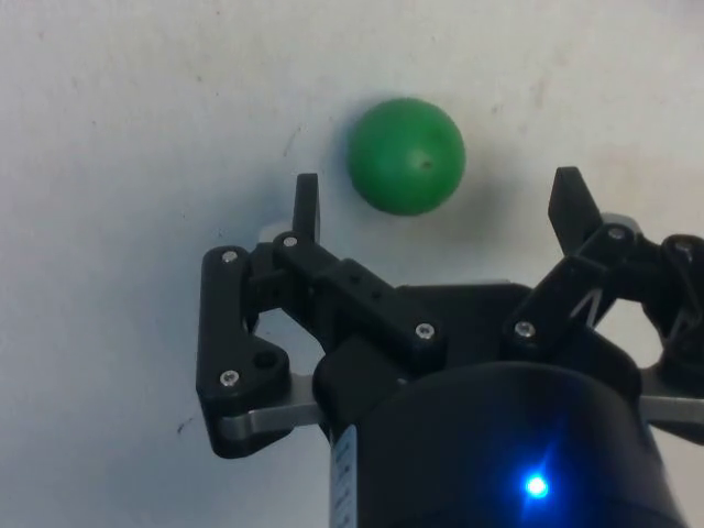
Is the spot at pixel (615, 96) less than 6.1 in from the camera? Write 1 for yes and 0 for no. 0
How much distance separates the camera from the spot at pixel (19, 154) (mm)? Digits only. 262
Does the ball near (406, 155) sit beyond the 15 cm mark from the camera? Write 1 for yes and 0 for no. 1
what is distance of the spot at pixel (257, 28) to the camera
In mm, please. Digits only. 240
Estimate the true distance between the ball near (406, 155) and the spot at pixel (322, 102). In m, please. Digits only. 0.048
